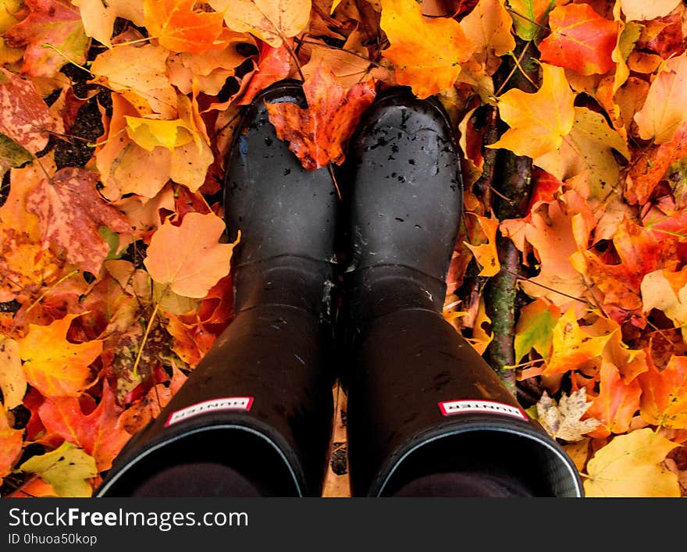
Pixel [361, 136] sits 842 millimeters from the camera.
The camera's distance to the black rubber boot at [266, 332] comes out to 690 millimeters.
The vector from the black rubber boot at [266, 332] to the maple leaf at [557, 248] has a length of 316 millimeters.
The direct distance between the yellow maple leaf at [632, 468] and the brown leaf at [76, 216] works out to 584 millimeters.
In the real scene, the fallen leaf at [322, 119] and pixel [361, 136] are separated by 62 millimeters, point to point.
